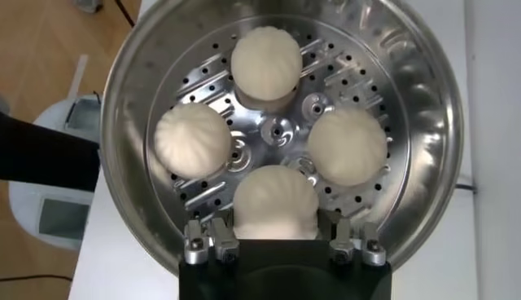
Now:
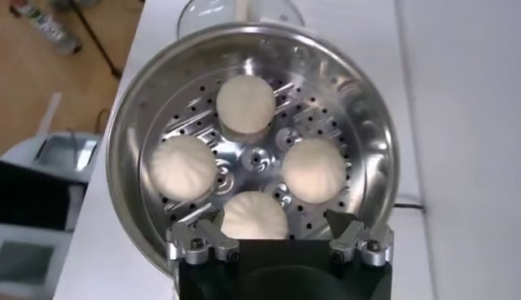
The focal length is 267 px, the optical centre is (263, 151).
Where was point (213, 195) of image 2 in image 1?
[227, 172]
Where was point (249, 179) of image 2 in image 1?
[268, 155]
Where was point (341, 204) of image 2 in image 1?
[378, 187]
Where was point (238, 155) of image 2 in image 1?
[256, 126]
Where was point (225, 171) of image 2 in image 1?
[241, 145]
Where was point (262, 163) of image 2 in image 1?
[284, 136]
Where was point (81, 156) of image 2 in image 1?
hidden
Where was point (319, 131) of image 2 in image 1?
[355, 98]
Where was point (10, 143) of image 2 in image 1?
[46, 106]
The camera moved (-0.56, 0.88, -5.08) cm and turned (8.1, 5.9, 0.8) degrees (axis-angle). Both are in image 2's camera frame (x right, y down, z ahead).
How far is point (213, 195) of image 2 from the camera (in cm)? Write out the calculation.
Match in image 1: (227, 172)
Lens distortion: small
With the camera's turn undone = (227, 172) rotated by (-8.1, -5.9, -0.8) degrees = (198, 212)
Parallax in y = 212 - 195 = 17 px
Pixels from centre = 212 - 151 = 61 px
Depth = (focal length × move down - pixels from centre × move ahead) / parallax = (267 × 0.88 - 61 × (-5.08)) / 17 = (234.96 - (-309.88)) / 17 = 544.84 / 17 = 32.0 cm
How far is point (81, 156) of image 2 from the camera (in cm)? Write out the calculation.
Match in image 1: hidden, so can't triangulate
Estimated depth ≈ 101.9 cm
